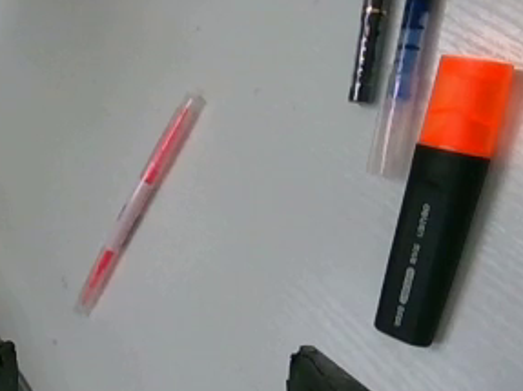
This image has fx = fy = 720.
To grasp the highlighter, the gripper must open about 0.9 inches.
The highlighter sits 9.6 inches from the camera.
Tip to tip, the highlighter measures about 4.1 inches.
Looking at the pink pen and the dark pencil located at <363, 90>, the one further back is the pink pen.
